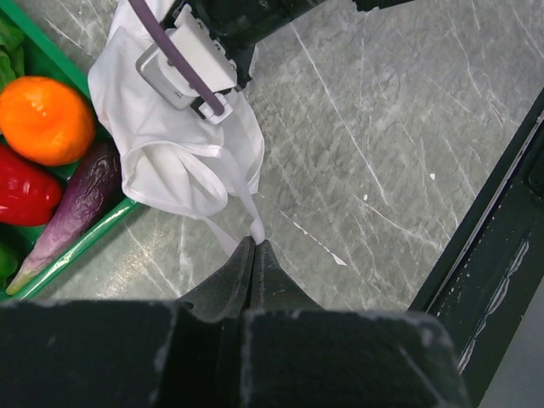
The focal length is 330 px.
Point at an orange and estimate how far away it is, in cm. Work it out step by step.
Location: (46, 119)
Edges: (47, 78), (47, 165)
Size in the image = 165 - 78 = 87 px
Real size ≈ 7.9 cm
Distance from the camera = focal length * real size / size in the image = 330 * 7.9 / 87 = 30.0 cm
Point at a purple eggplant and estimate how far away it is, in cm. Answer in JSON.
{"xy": [95, 182], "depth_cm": 31.2}
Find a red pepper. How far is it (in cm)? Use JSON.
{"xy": [31, 193], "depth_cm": 29.2}
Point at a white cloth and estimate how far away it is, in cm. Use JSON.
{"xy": [184, 163], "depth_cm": 25.1}
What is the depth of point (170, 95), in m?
0.228
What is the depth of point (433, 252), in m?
0.441
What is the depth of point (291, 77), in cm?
41.5
